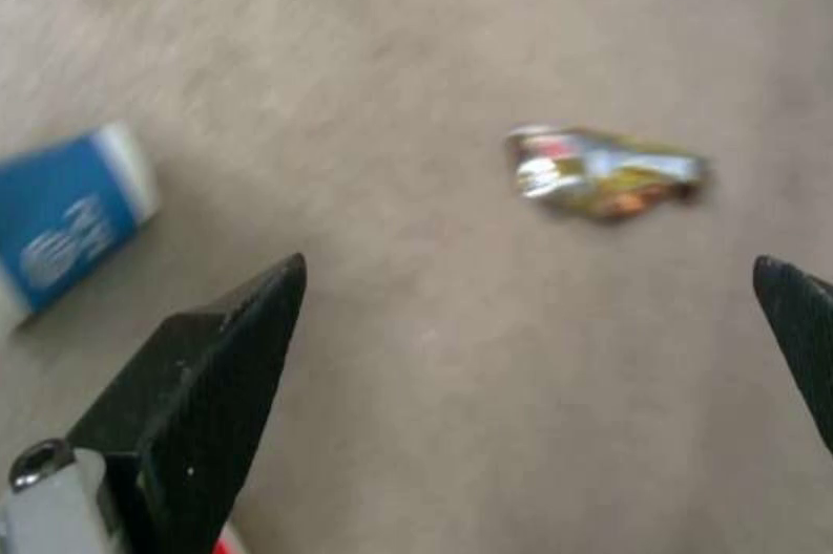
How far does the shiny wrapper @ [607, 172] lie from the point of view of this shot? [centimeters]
around 52.4 cm
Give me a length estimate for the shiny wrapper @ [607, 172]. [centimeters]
around 19.1 cm
